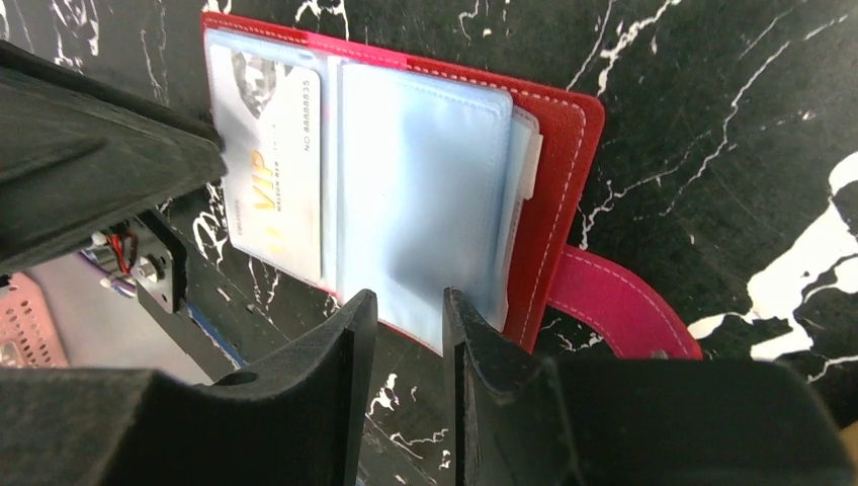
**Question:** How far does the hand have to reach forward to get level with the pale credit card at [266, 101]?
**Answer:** 62 millimetres

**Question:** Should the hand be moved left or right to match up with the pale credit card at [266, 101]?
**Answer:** Left

